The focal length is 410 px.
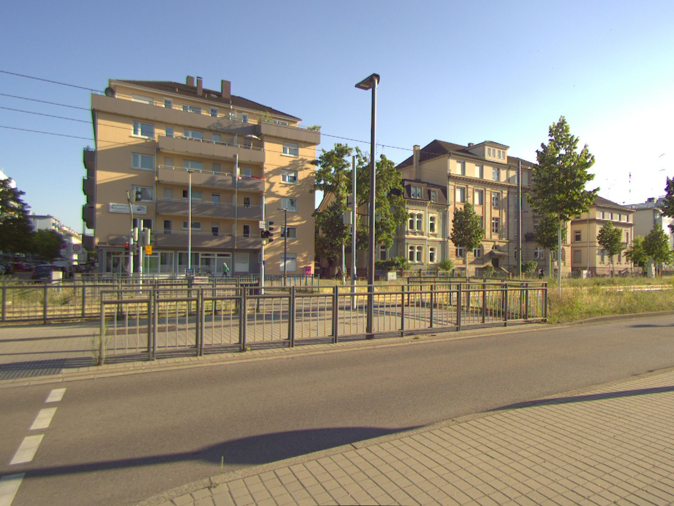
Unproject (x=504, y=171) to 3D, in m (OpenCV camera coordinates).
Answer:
(25.09, -11.73, 60.80)

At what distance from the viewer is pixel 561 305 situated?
12116mm

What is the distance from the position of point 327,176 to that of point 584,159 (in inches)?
1354

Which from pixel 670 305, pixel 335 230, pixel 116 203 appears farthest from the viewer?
pixel 116 203

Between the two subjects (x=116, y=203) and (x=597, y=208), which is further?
(x=597, y=208)

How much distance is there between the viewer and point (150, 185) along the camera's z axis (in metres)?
38.6

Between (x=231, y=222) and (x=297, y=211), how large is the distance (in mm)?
6721

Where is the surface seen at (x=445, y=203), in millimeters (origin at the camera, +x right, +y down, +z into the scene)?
(14555, -6442, 54772)

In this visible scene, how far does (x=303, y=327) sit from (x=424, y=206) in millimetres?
45776

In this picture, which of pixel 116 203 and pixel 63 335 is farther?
pixel 116 203

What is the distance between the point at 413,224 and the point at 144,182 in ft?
97.3

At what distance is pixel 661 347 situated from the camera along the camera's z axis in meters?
6.83

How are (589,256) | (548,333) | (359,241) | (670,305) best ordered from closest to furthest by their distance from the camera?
(548,333), (670,305), (359,241), (589,256)

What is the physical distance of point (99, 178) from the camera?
3681cm

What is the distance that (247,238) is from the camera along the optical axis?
41043 mm

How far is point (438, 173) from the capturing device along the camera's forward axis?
2219 inches

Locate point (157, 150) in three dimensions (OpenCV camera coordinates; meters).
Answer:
(-16.23, -8.91, 39.00)

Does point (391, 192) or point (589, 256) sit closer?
point (391, 192)

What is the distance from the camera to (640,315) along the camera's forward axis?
1101 centimetres

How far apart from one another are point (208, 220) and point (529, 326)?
3630 cm

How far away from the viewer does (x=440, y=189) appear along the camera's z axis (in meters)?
55.1

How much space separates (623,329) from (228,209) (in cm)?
3604

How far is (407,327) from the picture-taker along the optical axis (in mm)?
7782
